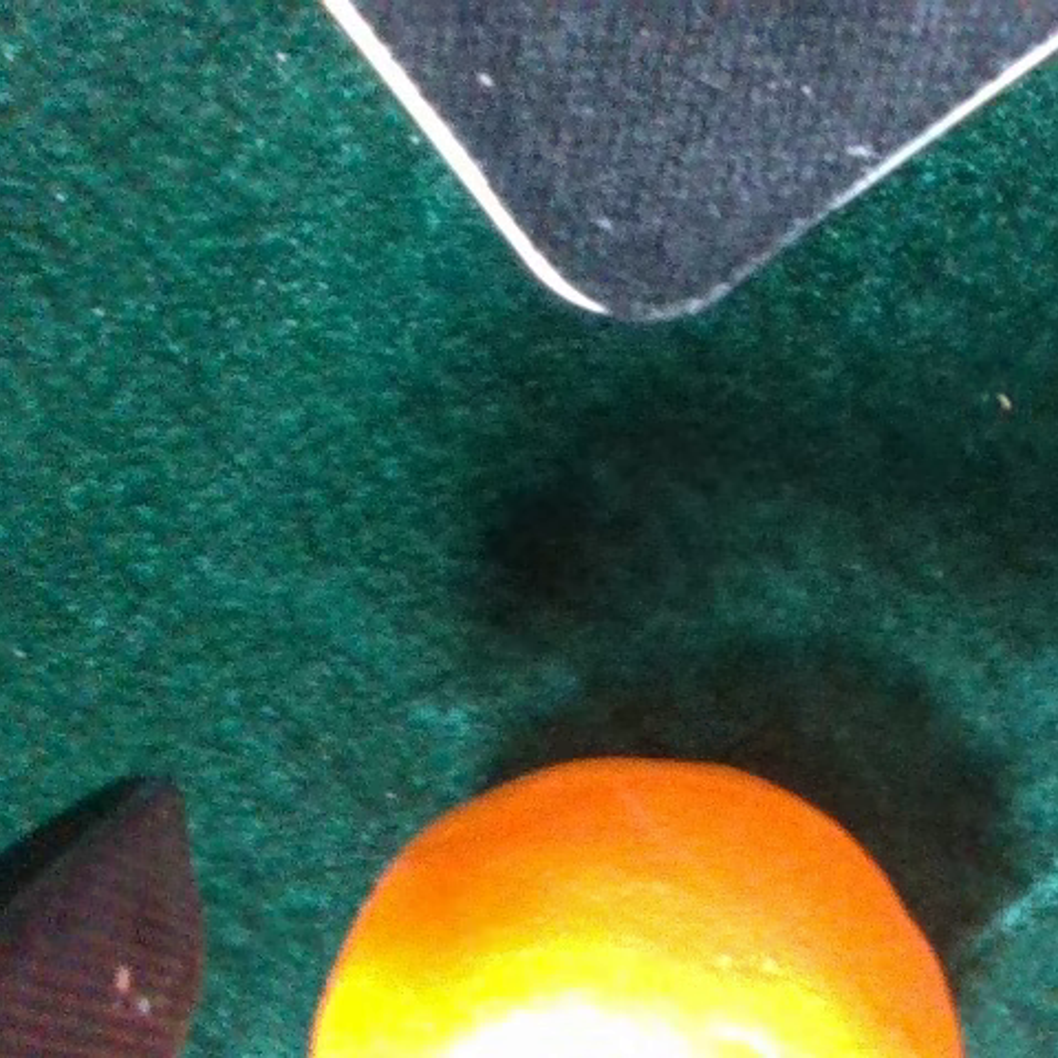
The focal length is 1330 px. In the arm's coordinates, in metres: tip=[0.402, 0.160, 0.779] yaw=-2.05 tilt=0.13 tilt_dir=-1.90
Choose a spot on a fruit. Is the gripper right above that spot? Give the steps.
Fruit: at (633, 915)
Where the gripper would land: (666, 624)
Gap right in the image ≈ -0.008 m
Gap up in the image ≈ -0.010 m
Image right, in the arm's axes = (cos(yaw), sin(yaw)) = (cos(-2.05), sin(-2.05)) = (-0.461, -0.887)
Image up, in the arm's axes = (-sin(yaw), cos(yaw)) = (0.887, -0.461)
Move = gap right × image right + gap up × image up = -0.008 × (-0.461, -0.887) + (-0.010) × (0.887, -0.461) = (-0.005, 0.012) m
Goal = tip + move = (0.402, 0.160) + (-0.005, 0.012) = (0.397, 0.172) m
Distance to move = √((-0.005)² + 0.012²) = 0.013 m
Lined up (within 0.02 m)? 0.013 < 0.02, so yes
